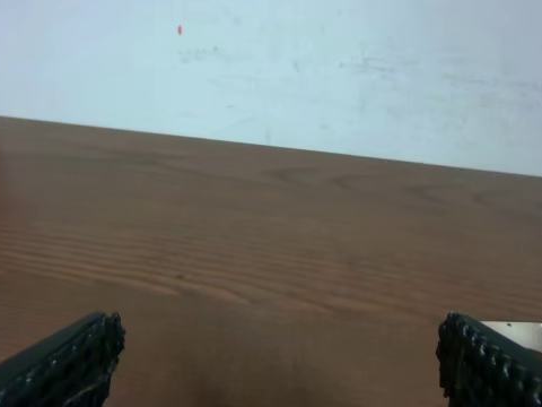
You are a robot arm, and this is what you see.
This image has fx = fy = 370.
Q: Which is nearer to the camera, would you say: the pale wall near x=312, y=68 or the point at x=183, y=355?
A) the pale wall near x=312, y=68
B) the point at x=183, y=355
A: B)
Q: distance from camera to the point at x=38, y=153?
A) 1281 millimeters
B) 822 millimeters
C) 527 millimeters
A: C)
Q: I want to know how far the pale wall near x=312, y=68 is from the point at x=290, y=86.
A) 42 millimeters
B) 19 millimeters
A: A)
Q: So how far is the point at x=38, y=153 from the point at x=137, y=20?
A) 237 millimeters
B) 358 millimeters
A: A)
